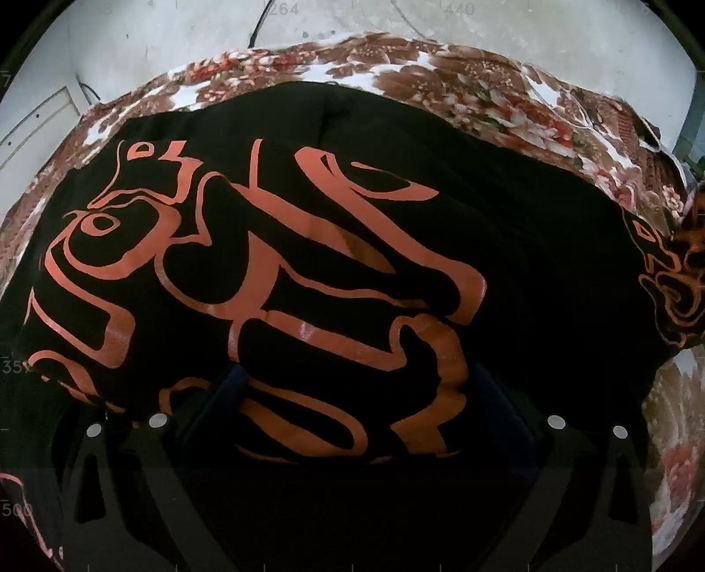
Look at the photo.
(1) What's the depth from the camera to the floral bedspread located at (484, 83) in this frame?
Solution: 34.8 cm
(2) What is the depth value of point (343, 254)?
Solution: 12.0 cm
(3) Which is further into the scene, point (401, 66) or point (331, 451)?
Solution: Point (401, 66)
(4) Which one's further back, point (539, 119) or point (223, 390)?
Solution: Point (539, 119)
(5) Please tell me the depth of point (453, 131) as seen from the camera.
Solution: 20.5 cm
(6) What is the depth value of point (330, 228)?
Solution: 12.3 cm
